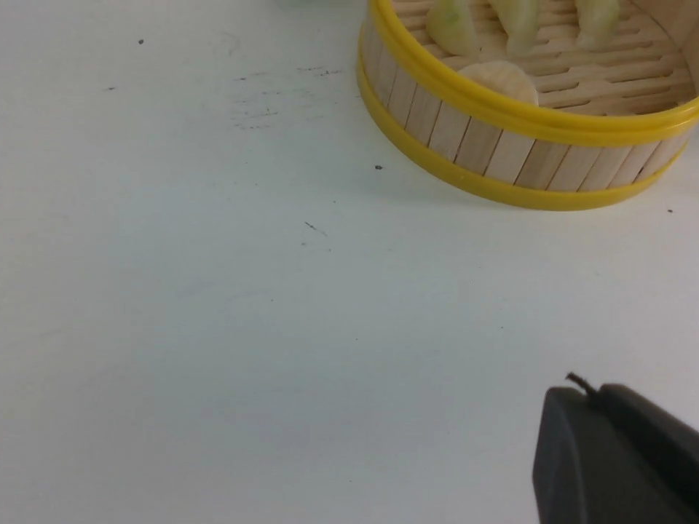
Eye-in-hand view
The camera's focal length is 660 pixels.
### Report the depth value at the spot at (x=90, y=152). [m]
0.387m

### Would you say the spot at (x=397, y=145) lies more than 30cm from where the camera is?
Yep

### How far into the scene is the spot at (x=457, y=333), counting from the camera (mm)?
342mm

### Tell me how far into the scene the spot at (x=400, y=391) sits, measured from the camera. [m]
0.319m

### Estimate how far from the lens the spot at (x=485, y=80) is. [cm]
38.8cm

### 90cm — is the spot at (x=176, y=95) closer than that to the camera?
Yep

